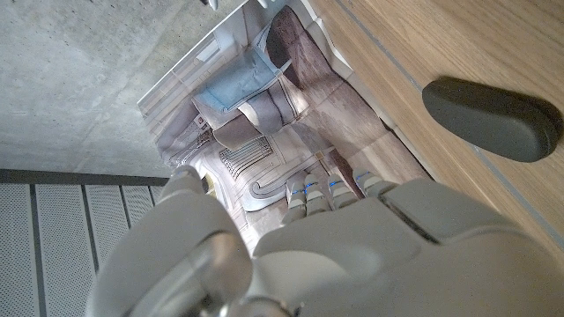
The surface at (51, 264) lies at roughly 92.2 centimetres from the camera.
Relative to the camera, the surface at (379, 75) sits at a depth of 48.6 centimetres.
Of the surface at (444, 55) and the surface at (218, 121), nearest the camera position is the surface at (444, 55).
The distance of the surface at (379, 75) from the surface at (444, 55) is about 23.8 centimetres.
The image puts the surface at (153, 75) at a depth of 97.4 centimetres.
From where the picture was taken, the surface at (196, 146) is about 85.1 centimetres away.
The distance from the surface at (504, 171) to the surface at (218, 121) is 84.7 centimetres.
